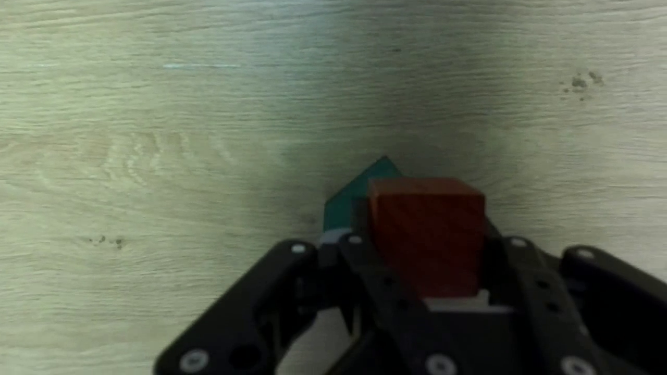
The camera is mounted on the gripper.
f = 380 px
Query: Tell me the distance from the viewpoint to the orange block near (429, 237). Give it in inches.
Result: 5.4
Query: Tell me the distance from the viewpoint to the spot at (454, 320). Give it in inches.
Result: 3.6
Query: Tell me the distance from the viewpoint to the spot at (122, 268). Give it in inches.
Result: 9.7
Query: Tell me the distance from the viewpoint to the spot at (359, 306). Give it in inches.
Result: 4.0
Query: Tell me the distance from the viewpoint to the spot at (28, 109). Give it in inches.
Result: 8.6
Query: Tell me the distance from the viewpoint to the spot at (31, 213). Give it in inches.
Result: 9.3
